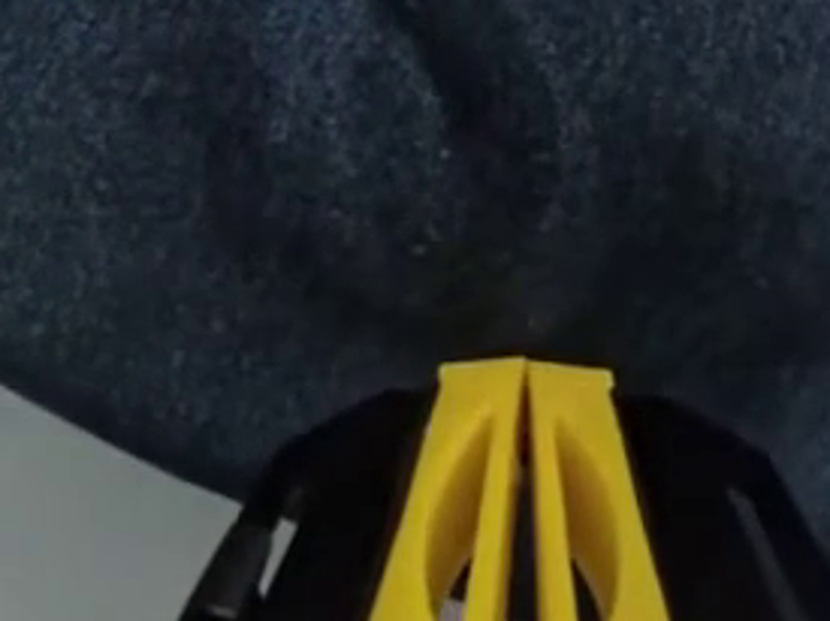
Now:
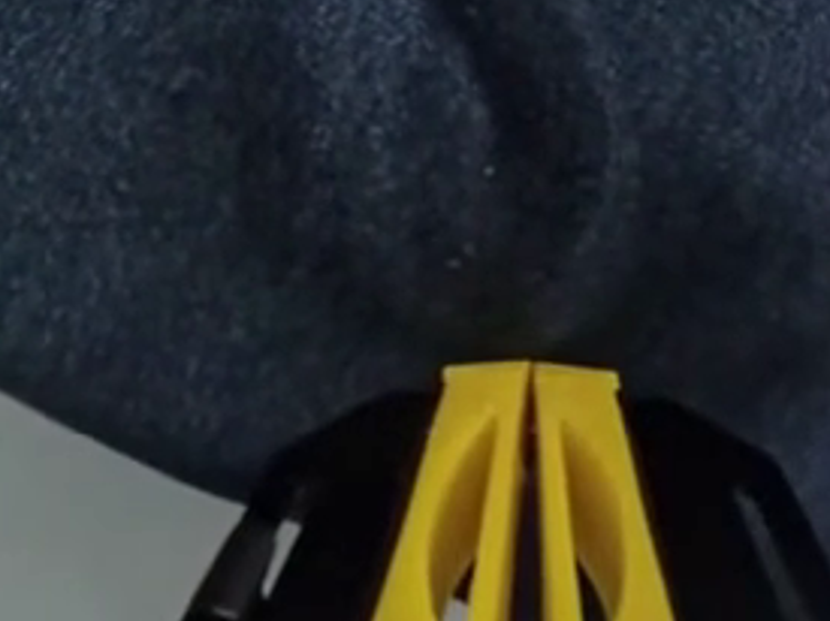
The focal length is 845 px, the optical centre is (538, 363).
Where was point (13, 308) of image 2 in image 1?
[6, 299]
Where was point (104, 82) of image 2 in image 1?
[80, 93]
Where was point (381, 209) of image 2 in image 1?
[343, 196]
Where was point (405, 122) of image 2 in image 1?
[359, 112]
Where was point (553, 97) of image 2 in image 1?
[500, 78]
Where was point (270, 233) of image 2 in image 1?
[240, 224]
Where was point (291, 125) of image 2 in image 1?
[250, 121]
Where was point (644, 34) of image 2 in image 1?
[583, 11]
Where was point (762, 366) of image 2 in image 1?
[758, 341]
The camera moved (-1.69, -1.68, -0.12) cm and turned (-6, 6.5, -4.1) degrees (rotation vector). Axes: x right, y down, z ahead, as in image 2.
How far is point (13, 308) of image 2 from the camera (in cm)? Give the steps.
Same point in image 1: (6, 299)
Lens distortion: too large to triangulate
Depth ≈ 8.9 cm
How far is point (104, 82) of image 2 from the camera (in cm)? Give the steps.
Same point in image 1: (80, 93)
Lens distortion: too large to triangulate
Depth ≈ 8.7 cm
